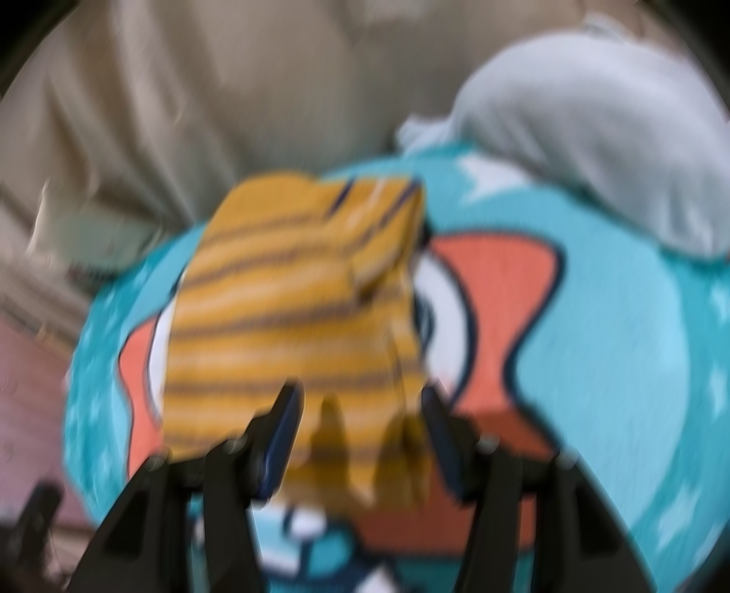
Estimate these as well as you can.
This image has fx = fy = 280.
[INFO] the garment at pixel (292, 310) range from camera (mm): 163
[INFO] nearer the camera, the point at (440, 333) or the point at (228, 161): point at (440, 333)
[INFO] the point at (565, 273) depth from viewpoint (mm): 170
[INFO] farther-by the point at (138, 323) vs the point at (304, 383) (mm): 181
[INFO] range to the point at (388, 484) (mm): 120
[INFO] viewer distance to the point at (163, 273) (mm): 365
